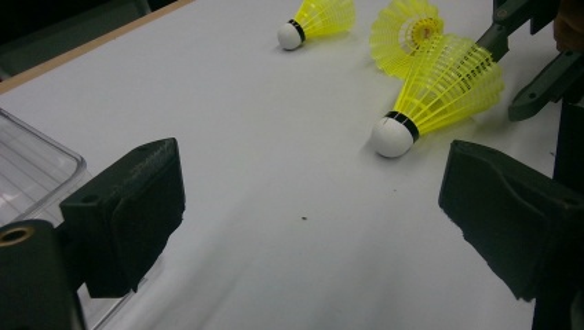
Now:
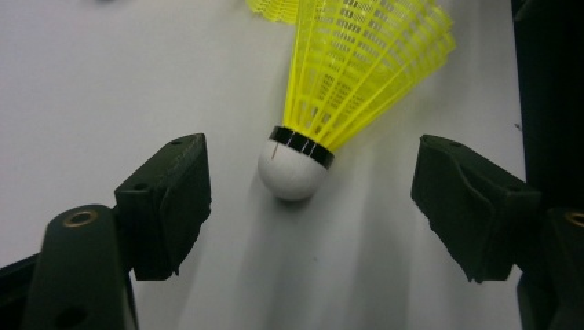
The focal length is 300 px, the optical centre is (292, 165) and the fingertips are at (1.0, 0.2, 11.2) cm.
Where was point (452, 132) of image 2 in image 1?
[500, 147]
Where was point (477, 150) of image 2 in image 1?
[519, 159]
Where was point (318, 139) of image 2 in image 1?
[412, 120]
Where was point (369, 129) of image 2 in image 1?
[442, 135]
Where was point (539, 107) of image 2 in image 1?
[572, 146]
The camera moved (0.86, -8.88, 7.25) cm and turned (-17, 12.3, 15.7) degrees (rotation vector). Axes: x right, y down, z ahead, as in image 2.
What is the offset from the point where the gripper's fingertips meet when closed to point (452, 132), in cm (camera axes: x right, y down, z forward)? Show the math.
Match in image 1: (500, 147)
Lens distortion: small
With the camera's turn undone = (500, 147) rotated by (17, -12.3, -15.7) degrees = (406, 14)
Shift in y = 14 - 132 = -118 px
Pixels from centre = 14 - 165 = -151 px
Depth = (focal length * move down - pixels from centre * move ahead) / shift = (300 * (-8.88) - (-151) * 7.25) / (-118) = (-2664 - (-1094.75)) / (-118) = -1569.25 / (-118) = 13.3 cm
Right of the camera = (x - centre x) * depth / focal length = (452 - 292) * 13.3 / 300 = 7.1 cm
Down from the camera = (y - centre y) * depth / focal length = (132 - 165) * 13.3 / 300 = -1.5 cm
Offset = (right, down, depth) - fingertips = (7.1, -1.5, 13.3) - (1.0, 0.2, 11.2) = (6.1, -1.7, 2.1) cm
Would the fingertips close on that exact spot? no
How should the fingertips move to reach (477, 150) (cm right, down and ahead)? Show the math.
Match in image 1: (519, 159)
Lens distortion: small
With the camera's turn undone = (519, 159) rotated by (17, -12.3, -15.7) degrees = (423, 23)
Shift in y = 23 - 150 = -127 px
Pixels from centre = 23 - 165 = -142 px
Depth = (focal length * move down - pixels from centre * move ahead) / shift = (300 * (-8.88) - (-142) * 7.25) / (-127) = (-2664 - (-1029.5)) / (-127) = -1634.5 / (-127) = 12.9 cm
Right of the camera = (x - centre x) * depth / focal length = (477 - 292) * 12.9 / 300 = 8.0 cm
Down from the camera = (y - centre y) * depth / focal length = (150 - 165) * 12.9 / 300 = -0.6 cm
Offset = (right, down, depth) - fingertips = (8.0, -0.6, 12.9) - (1.0, 0.2, 11.2) = (7.0, -0.8, 1.7) cm
Would the fingertips close on that exact spot? no
